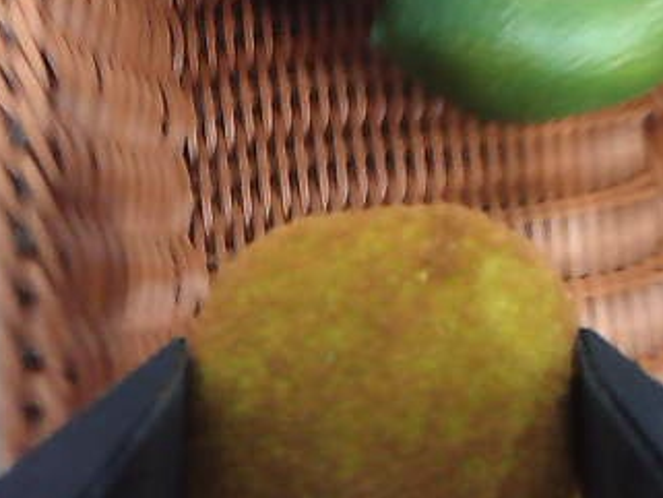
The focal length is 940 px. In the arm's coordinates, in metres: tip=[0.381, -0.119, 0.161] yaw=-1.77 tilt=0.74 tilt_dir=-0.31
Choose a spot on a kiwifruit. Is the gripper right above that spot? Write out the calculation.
Kiwifruit: pixel (381, 416)
Going straight down, the gripper lands at: (392, 363)
Offset right in the picture ≈ -0.003 m
Offset up in the picture ≈ -0.009 m
Picture right, in the arm's axes = (cos(yaw), sin(yaw)) = (cos(-1.77), sin(-1.77)) = (-0.198, -0.980)
Picture up, in the arm's axes = (-sin(yaw), cos(yaw)) = (0.980, -0.198)
Move = offset right × picture right + offset up × picture up = -0.003 × (-0.198, -0.980) + (-0.009) × (0.980, -0.198) = (-0.008, 0.005) m
Goal = tip + move = (0.381, -0.119) + (-0.008, 0.005) = (0.373, -0.114) m
Distance to move = √((-0.008)² + 0.005²) = 0.009 m
Lined up (within 0.02 m)? 0.009 < 0.02, so yes
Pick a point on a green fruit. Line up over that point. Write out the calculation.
Green fruit: pixel (546, 7)
Going straight down, the gripper lands at: (392, 363)
Offset right in the picture ≈ 0.043 m
Offset up in the picture ≈ 0.089 m
Picture right, in the arm's axes = (cos(yaw), sin(yaw)) = (cos(-1.77), sin(-1.77)) = (-0.198, -0.980)
Picture up, in the arm's axes = (-sin(yaw), cos(yaw)) = (0.980, -0.198)
Move = offset right × picture right + offset up × picture up = 0.043 × (-0.198, -0.980) + 0.089 × (0.980, -0.198) = (0.079, -0.060) m
Goal = tip + move = (0.381, -0.119) + (0.079, -0.060) = (0.460, -0.179) m
Distance to move = √(0.079² + (-0.060)²) = 0.099 m
Lined up already (within 0.02 m)? 0.099 ≥ 0.02, so no
